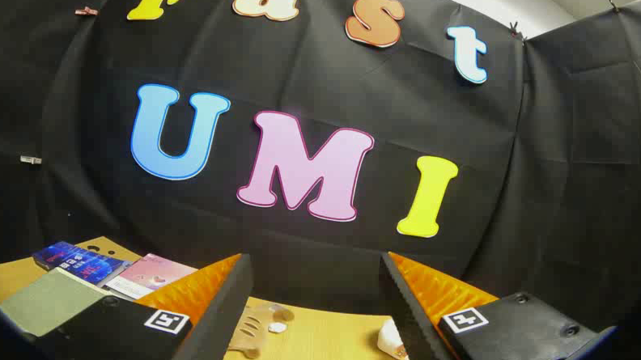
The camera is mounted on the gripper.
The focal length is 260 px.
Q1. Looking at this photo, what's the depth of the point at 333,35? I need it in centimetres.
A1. 74.3 centimetres

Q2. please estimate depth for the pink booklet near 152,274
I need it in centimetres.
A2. 52.6 centimetres

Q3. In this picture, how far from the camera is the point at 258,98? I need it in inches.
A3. 29.5 inches

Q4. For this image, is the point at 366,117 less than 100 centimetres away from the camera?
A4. yes

